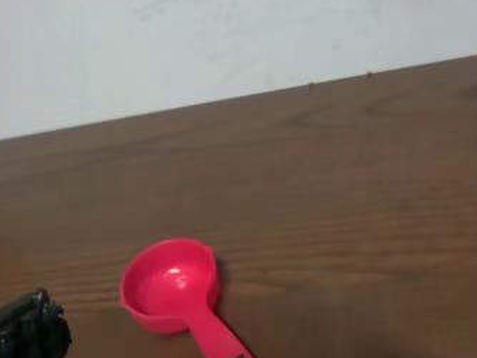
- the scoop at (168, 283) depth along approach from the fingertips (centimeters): 18.7
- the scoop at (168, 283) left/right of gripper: left
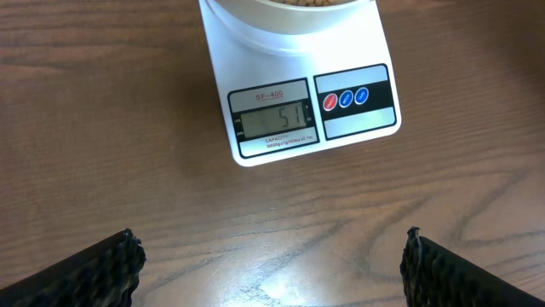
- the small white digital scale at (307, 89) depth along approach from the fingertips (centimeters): 15.9
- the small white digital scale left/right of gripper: right
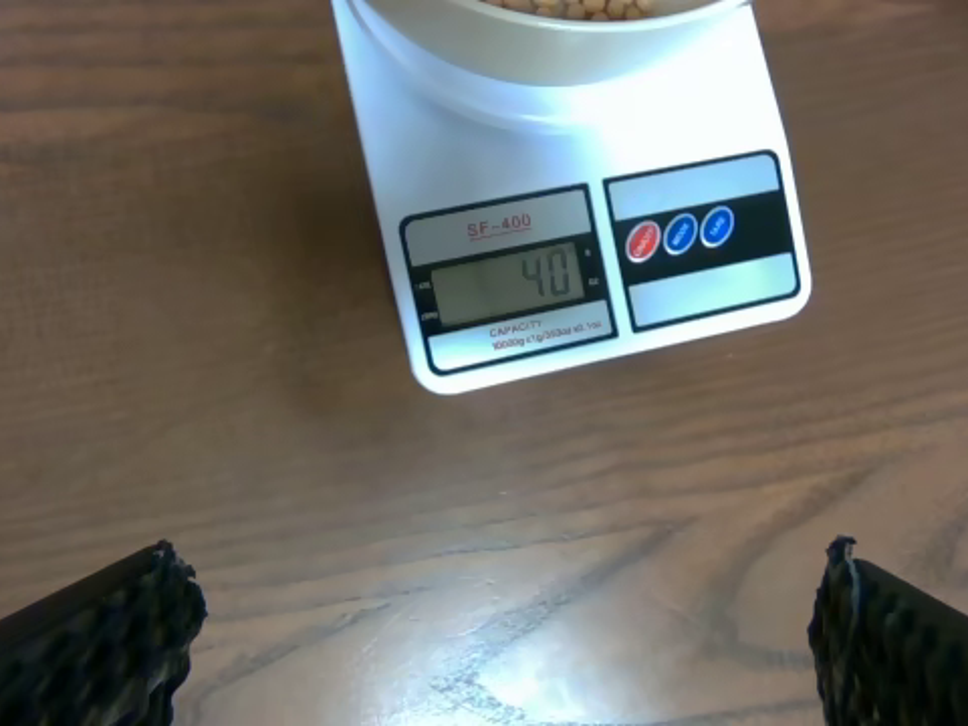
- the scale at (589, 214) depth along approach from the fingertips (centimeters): 15.8
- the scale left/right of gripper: right
